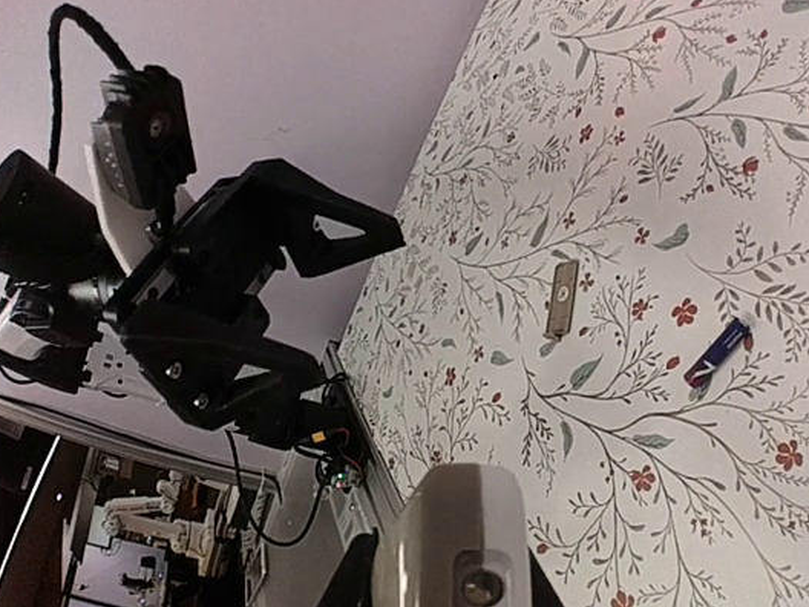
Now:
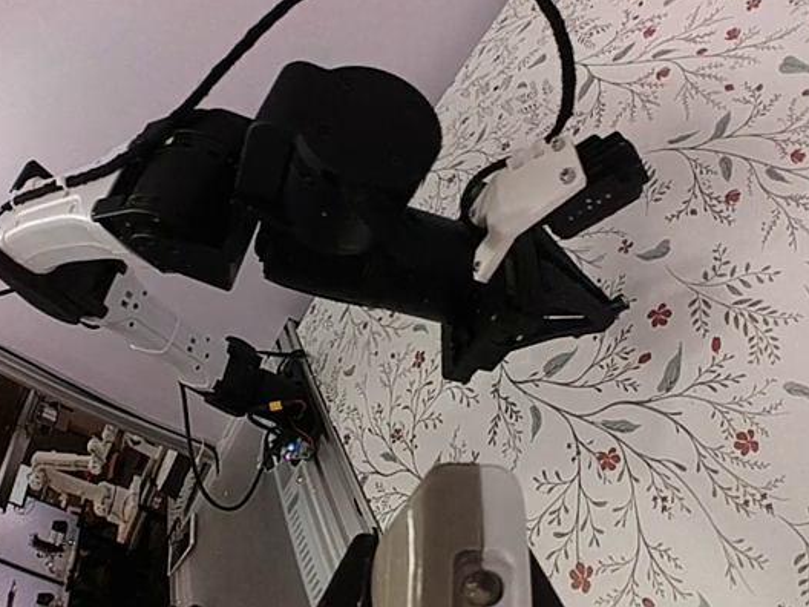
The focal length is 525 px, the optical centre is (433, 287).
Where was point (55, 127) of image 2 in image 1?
hidden
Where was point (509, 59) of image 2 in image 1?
[504, 43]
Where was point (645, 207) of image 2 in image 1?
[658, 189]
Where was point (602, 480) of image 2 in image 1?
[638, 502]
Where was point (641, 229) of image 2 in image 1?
[656, 214]
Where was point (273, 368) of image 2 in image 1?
[316, 396]
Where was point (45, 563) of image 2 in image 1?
[137, 599]
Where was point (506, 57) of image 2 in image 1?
[501, 41]
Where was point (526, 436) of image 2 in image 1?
[558, 455]
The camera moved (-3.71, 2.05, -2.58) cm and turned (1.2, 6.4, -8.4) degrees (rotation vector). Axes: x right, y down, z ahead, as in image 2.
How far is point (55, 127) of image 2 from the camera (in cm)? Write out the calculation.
Match in image 1: hidden, so can't triangulate
Depth ≈ 61.2 cm
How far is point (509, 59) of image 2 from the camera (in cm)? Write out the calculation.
Match in image 1: (504, 43)
Lens distortion: too large to triangulate
Depth ≈ 66.3 cm
